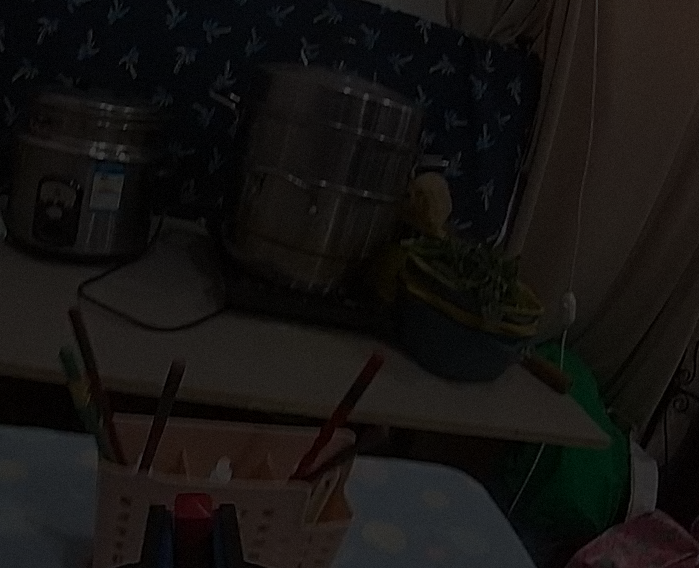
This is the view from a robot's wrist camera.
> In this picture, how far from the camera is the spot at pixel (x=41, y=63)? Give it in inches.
39.3 in.
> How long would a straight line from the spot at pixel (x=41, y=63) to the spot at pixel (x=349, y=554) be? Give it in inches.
Approximately 39.5 in.
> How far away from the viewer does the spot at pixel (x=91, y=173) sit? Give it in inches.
The depth is 32.4 in.
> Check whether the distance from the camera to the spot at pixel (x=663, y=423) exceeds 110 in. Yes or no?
no
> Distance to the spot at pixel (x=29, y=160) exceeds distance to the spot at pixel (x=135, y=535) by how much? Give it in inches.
Just about 17.7 in.
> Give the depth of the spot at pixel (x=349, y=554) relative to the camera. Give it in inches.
Around 20.9 in.
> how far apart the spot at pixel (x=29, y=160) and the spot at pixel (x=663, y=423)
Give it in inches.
Around 59.1 in, point to point.
